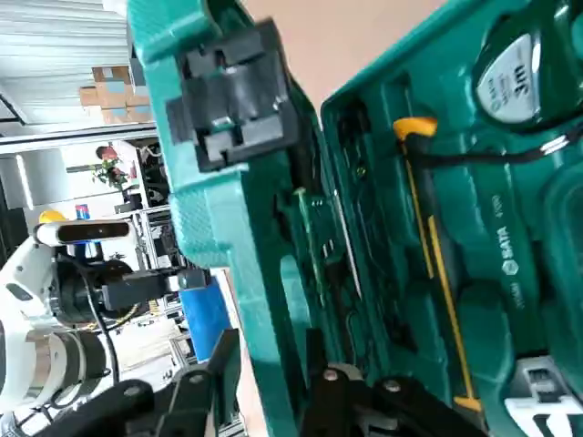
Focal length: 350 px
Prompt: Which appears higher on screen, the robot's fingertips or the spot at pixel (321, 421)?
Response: The robot's fingertips.

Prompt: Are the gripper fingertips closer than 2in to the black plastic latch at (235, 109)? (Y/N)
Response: N.

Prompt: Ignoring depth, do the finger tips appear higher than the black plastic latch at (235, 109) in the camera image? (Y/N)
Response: N.

